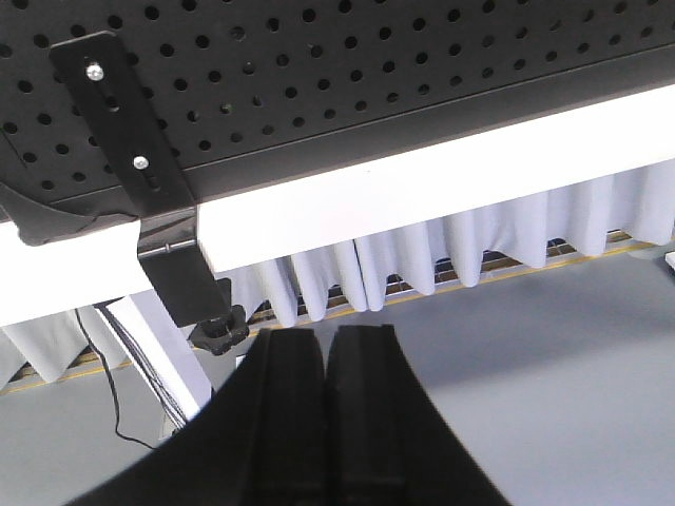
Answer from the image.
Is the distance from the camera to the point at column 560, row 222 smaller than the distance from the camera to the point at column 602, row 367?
nope
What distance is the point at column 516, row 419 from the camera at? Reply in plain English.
Depth: 1052 mm.
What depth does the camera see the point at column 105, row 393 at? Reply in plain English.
1303 mm, roughly.
